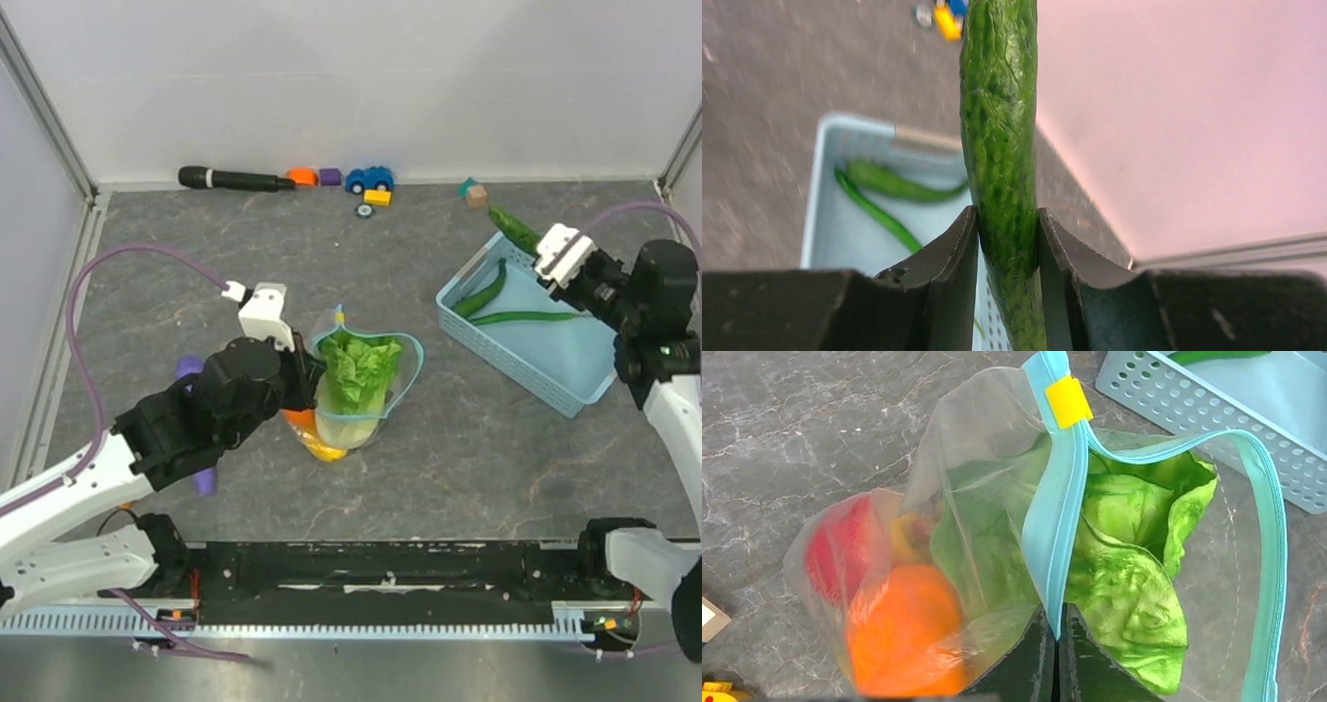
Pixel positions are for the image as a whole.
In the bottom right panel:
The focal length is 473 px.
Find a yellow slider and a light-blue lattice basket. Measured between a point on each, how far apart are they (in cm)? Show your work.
Yellow slider: at (1068, 402), depth ≈ 14.5 cm
Light-blue lattice basket: at (1293, 456), depth ≈ 41.4 cm
Difference in the image plane ≈ 20.5 cm
Depth difference = 41.4 - 14.5 = 26.9 cm
Straight-line distance = sqrt(difference in the image plane^2 + depth difference^2) = sqrt(20.5^2 + 26.9^2) = 33.8 cm
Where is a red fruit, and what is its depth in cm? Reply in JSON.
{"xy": [840, 544], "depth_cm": 30.6}
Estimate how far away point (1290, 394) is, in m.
0.521
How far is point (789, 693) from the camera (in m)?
0.303
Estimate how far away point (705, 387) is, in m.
0.327
